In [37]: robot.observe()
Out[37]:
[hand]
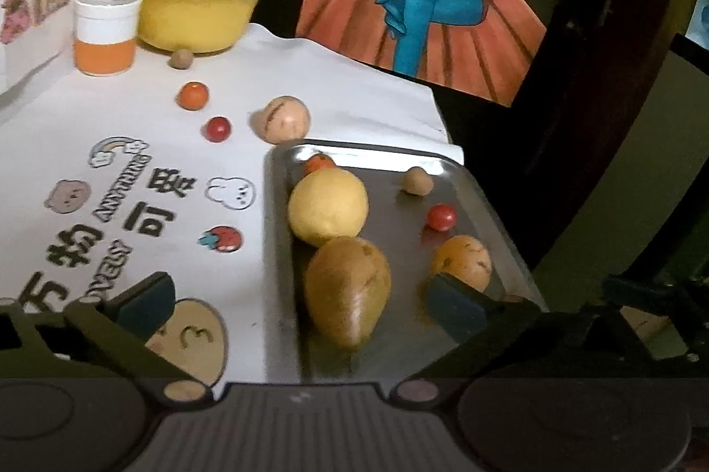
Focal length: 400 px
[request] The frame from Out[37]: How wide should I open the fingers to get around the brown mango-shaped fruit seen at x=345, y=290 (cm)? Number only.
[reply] 5.2
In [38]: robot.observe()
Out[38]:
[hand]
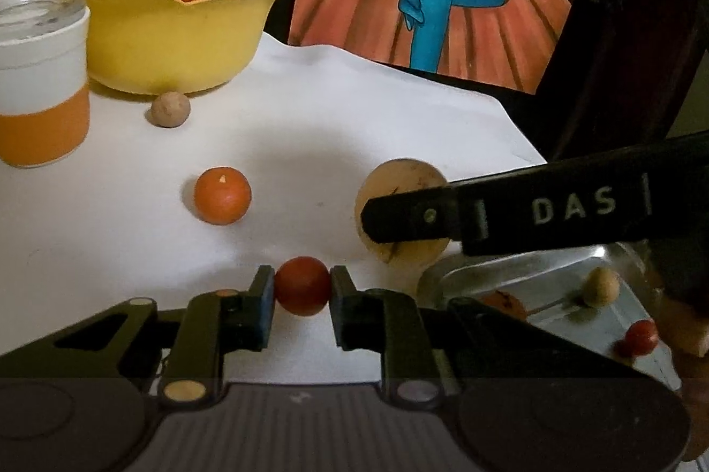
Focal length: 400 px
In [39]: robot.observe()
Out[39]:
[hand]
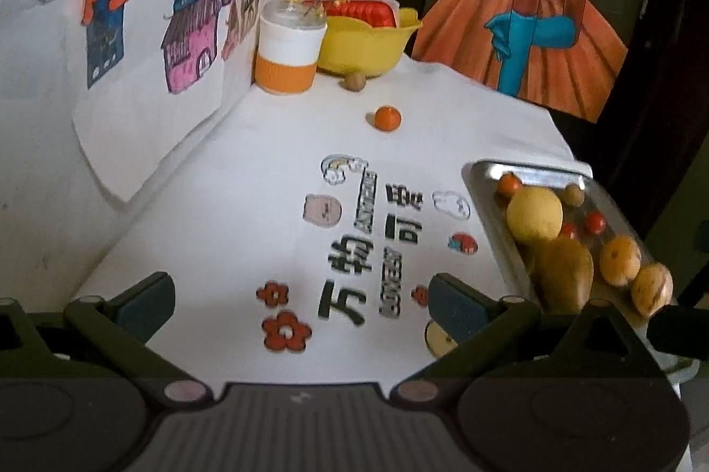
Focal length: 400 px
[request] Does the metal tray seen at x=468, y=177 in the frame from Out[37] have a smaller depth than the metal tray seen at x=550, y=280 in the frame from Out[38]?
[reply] No.
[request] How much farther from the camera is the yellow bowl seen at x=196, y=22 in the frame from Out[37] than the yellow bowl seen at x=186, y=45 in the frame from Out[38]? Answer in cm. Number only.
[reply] 19.3
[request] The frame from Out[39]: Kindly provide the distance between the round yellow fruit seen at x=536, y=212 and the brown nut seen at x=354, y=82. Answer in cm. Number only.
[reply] 31.0
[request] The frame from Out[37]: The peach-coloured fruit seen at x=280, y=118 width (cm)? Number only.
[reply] 4.9
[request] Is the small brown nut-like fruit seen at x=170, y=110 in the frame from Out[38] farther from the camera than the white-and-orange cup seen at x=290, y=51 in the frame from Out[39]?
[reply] No.
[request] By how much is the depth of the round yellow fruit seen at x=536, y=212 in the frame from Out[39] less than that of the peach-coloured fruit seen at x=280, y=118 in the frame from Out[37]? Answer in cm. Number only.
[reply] 6.7
